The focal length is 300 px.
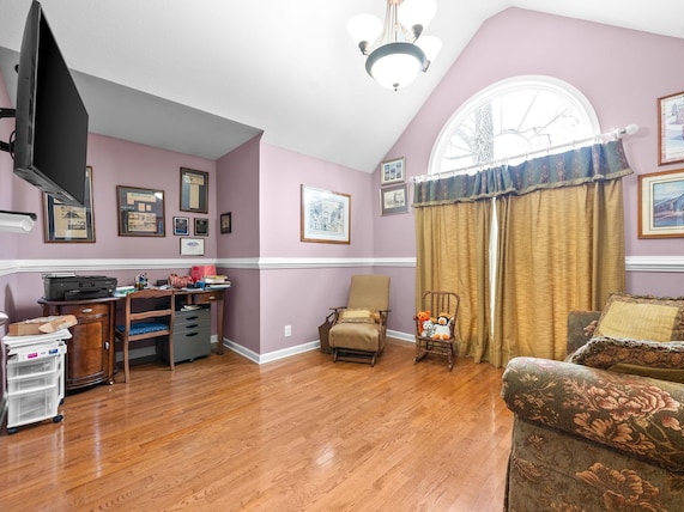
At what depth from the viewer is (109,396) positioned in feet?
7.94

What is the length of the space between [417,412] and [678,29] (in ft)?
10.7

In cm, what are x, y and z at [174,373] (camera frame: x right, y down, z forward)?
(-157, 111, 286)

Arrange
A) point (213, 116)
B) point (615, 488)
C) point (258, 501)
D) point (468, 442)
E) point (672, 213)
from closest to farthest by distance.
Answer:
point (615, 488) < point (258, 501) < point (468, 442) < point (672, 213) < point (213, 116)

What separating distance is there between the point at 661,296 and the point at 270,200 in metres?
3.51

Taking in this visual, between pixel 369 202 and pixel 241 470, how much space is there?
3.32m

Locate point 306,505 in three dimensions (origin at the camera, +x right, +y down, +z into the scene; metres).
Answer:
(-0.16, 1.12, 1.34)

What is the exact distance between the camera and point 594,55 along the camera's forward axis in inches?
95.5

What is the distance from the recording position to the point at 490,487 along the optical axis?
1412 mm

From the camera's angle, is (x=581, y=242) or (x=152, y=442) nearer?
(x=152, y=442)

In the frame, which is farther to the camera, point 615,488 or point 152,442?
point 152,442

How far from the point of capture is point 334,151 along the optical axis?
3635mm

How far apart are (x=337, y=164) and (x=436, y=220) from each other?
4.76ft

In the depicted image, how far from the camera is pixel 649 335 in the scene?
1647 mm

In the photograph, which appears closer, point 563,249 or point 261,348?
point 563,249

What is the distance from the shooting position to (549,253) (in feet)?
8.54

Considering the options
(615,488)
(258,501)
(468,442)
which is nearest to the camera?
(615,488)

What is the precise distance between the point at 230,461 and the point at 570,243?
3.01 metres

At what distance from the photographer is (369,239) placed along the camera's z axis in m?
4.15

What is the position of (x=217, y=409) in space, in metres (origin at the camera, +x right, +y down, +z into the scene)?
(-0.90, 1.12, 2.20)

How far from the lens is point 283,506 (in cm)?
134

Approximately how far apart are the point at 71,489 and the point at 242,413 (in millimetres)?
889

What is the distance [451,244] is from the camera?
10.7 feet
